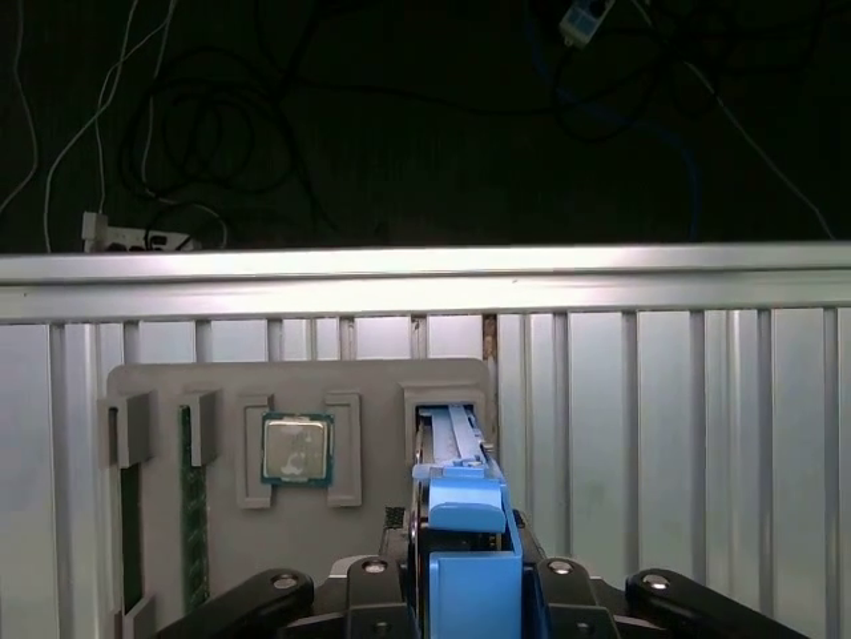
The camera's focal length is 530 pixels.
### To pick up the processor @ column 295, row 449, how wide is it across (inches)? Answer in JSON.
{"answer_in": 1.4}

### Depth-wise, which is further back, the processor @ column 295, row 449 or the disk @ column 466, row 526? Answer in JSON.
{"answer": "processor"}

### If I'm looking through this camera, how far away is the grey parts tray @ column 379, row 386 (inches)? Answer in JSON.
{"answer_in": 11.2}

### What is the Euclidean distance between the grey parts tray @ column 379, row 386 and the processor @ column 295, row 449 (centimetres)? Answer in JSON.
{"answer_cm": 5.4}

